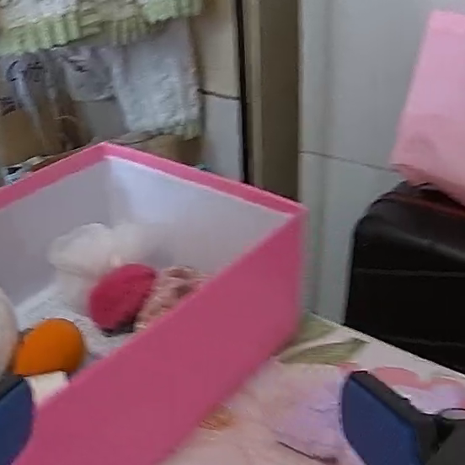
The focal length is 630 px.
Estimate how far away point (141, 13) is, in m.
1.158
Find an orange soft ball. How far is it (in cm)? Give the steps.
Location: (50, 346)
Edges: (17, 347), (86, 347)
Size in pixels = 86 − 17 = 69 px
True size ≈ 4.7 cm
Distance from the camera = focal length × true size / size in pixels = 630 × 4.7 / 69 = 42.9 cm
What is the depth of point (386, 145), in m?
1.051
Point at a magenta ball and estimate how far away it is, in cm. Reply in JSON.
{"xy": [121, 291], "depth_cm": 46.8}
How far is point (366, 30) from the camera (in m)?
0.976
